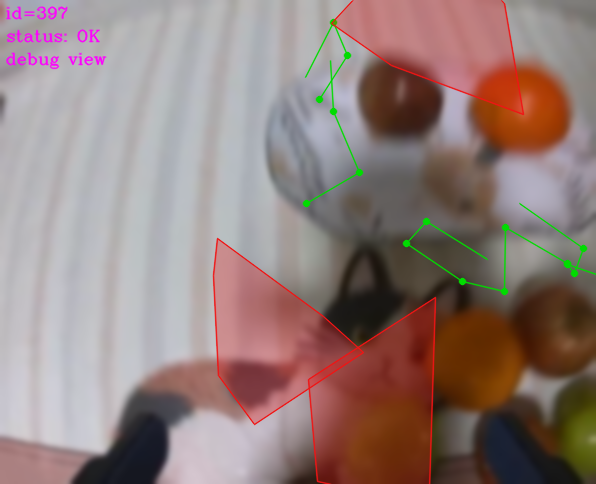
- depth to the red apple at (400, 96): 24.7 cm
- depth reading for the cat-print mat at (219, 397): 24.9 cm
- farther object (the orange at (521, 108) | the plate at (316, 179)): The plate
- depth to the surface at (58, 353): 27.1 cm
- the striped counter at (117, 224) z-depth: 30.4 cm
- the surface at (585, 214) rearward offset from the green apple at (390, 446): 5.0 cm
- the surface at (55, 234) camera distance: 30.9 cm
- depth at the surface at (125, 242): 29.7 cm
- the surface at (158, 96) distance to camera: 35.0 cm
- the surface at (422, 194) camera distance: 27.9 cm
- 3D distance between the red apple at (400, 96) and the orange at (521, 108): 8.4 cm
